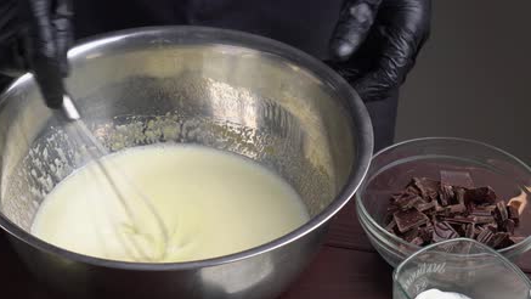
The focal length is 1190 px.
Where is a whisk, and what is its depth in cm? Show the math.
Location: (126, 198)
Opposite edges: (63, 96), (162, 259)
Apparent span = √((162 − 63)² + (259 − 96)²) = 191 px
Real span ≈ 13.5 cm
Depth = focal length × real span ÷ apparent span = 1190 × 13.5 ÷ 191 = 84.1 cm
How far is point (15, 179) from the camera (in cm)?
82.5
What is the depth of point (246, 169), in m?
0.860
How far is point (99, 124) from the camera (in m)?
0.878
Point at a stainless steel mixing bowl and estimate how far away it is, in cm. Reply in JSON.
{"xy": [154, 111], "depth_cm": 88.1}
